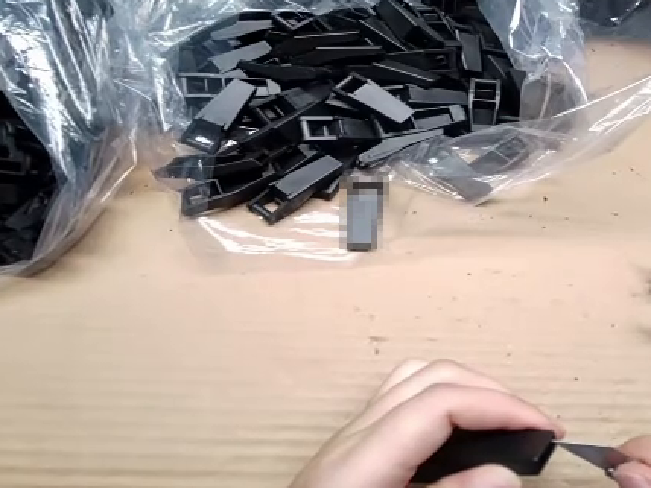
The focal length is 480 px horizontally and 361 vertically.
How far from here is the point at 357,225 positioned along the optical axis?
24.9 centimetres

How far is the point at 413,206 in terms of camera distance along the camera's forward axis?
0.259 m

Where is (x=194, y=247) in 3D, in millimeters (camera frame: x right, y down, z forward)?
(-60, 1, 263)

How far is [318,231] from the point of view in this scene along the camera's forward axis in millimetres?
258

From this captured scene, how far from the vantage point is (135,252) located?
268 millimetres

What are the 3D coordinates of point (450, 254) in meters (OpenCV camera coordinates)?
(0.063, 0.007, 0.239)

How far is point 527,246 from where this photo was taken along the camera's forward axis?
0.768 ft

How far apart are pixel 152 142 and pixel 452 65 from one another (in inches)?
7.15

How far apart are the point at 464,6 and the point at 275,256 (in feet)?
0.880

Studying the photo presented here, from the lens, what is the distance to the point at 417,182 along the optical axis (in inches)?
10.56

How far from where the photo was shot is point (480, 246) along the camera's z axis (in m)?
0.239

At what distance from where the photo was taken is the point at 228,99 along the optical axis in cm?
27.4

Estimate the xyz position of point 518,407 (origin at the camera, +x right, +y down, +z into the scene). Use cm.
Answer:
(5.5, 6.2, 13.5)

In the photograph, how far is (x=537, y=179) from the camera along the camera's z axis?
0.255 metres
